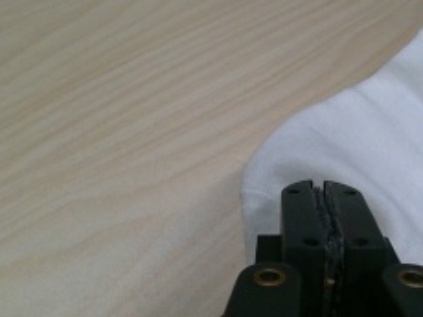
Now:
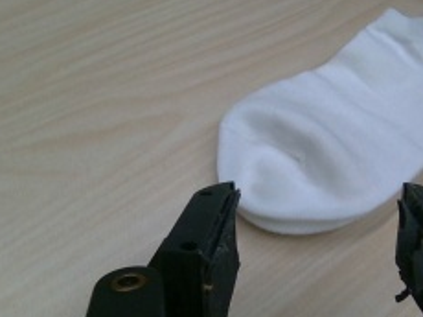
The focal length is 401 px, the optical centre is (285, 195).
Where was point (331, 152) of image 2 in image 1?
hidden
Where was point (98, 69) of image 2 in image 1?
[62, 156]
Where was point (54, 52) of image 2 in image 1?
[7, 137]
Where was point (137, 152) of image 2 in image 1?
[112, 274]
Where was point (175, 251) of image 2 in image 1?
on the gripper
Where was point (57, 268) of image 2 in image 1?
out of view
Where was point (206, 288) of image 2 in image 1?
on the gripper
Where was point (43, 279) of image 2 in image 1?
out of view
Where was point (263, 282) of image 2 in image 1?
out of view
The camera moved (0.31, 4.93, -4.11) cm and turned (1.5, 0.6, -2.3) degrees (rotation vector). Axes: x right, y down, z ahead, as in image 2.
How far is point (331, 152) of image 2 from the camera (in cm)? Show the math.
Same point in image 1: hidden, so can't triangulate
Depth ~ 18.3 cm
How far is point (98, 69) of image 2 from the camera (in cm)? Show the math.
Same point in image 1: (62, 156)
Lens distortion: small
Corrected for the turn = (62, 156) rotated by (-1.5, -0.6, 2.3) degrees = (59, 157)
Disparity in y = 157 - 69 = 88 px
Pixels from centre = 157 - 195 = -38 px
Depth = (focal length * move down - pixels from centre * move ahead) / disparity = (401 * 4.93 - (-38) * (-4.11)) / 88 = (1976.93 - 156.18) / 88 = 1820.75 / 88 = 20.7 cm
